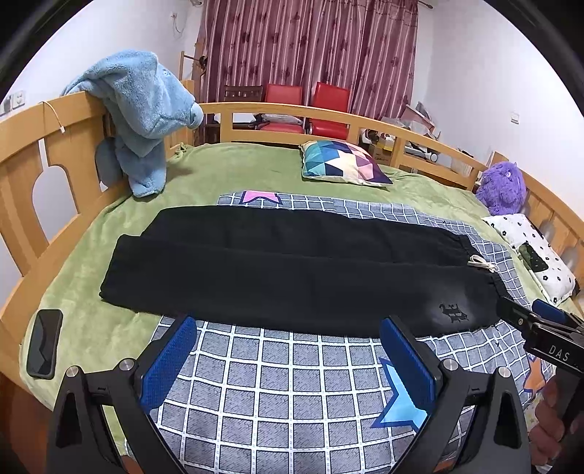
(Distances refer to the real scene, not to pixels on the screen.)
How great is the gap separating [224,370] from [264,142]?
3.540ft

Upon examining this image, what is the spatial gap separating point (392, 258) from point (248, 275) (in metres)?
0.322

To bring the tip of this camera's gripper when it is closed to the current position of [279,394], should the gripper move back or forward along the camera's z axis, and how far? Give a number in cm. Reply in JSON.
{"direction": "forward", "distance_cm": 11.3}

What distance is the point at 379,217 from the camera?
2.081 ft

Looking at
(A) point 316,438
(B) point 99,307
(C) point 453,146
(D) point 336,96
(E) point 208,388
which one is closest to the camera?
(A) point 316,438

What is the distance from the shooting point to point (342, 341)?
12.41 inches

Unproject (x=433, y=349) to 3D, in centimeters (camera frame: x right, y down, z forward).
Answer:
(25.2, 16.5, 30.5)

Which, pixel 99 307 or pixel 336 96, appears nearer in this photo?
pixel 99 307

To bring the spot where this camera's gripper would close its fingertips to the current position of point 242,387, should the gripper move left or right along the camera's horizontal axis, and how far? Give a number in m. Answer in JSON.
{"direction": "left", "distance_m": 0.057}

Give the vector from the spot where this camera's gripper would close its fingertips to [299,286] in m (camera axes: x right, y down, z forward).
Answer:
(0.019, 0.018, 0.233)

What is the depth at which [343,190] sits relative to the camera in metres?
0.775

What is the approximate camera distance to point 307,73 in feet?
5.630

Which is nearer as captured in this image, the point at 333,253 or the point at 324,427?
the point at 324,427

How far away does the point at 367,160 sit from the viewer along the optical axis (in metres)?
0.837

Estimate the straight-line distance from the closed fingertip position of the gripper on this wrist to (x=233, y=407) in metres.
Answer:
0.189

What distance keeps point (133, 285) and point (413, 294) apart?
51.3 cm

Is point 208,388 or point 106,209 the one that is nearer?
point 208,388

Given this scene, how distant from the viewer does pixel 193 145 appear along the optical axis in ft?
3.452

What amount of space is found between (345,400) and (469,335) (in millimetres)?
302

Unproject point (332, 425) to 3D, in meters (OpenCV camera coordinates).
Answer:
(0.054, 0.211, 0.213)

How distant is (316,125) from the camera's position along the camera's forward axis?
1678 mm

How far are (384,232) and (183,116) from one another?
0.689 meters

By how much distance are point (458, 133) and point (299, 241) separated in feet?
6.823

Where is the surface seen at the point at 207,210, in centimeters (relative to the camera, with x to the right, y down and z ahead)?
(-20.1, -10.7, 52.9)

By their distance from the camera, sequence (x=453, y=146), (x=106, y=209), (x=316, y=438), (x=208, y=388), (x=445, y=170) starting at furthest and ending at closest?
1. (x=453, y=146)
2. (x=445, y=170)
3. (x=106, y=209)
4. (x=208, y=388)
5. (x=316, y=438)

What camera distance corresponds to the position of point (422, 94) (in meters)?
1.780

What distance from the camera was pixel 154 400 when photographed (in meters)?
0.061
